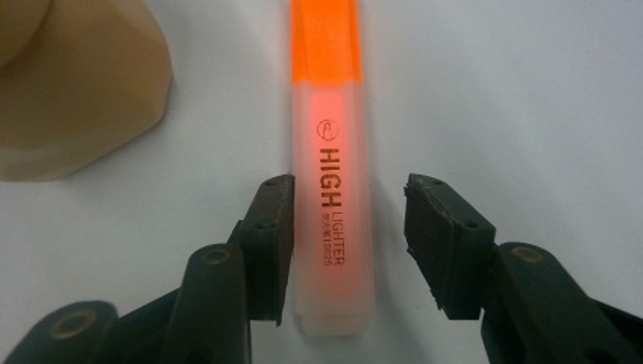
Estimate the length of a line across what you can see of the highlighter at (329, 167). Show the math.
Physical size: about 2.4 cm
Endpoints: (293, 168), (365, 167)
Size in pixels = sqrt((365 - 293)^2 + (168 - 167)^2) = 72 px
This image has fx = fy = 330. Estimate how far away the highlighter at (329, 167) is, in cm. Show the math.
Depth = focal length * physical size / size in pixels = 330 * 2.4 / 72 = 11.0 cm
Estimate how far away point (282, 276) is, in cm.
7.5
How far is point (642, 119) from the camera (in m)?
0.125
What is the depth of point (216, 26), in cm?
12.3
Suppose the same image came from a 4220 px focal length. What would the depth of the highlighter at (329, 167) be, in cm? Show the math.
Depth = focal length * physical size / size in pixels = 4220 * 2.4 / 72 = 140.7 cm
